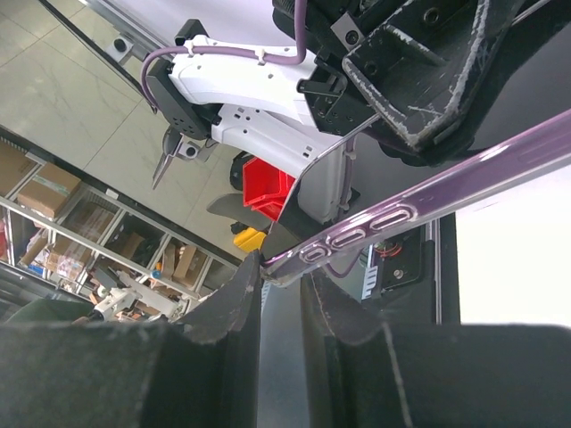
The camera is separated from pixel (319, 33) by 24 cm.
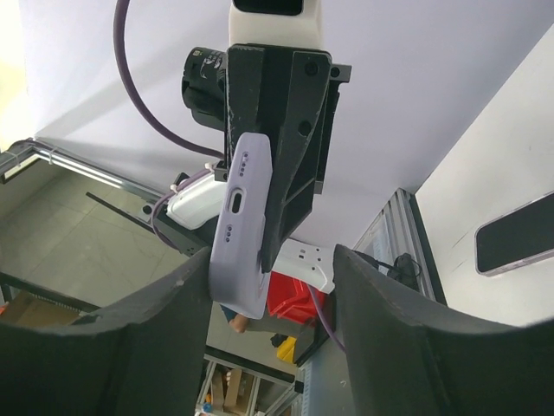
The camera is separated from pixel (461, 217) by 55 cm.
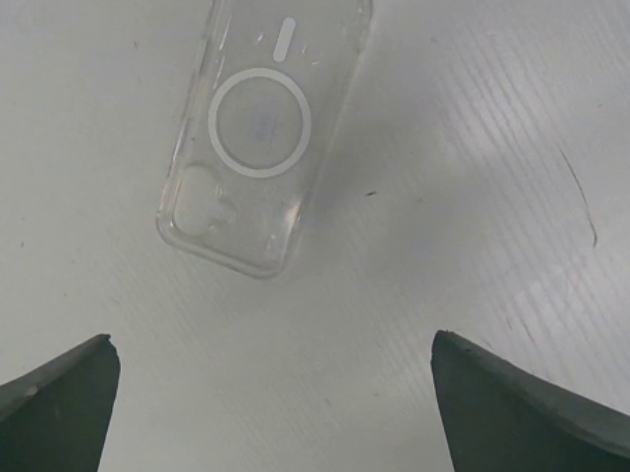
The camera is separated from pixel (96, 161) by 30 cm.
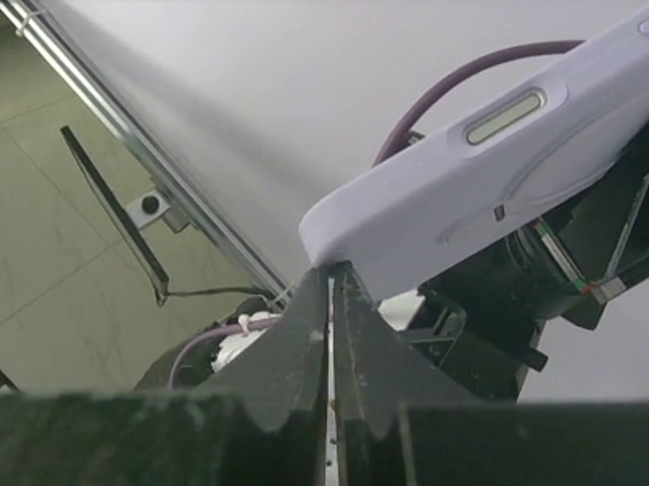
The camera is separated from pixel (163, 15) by 75 cm.
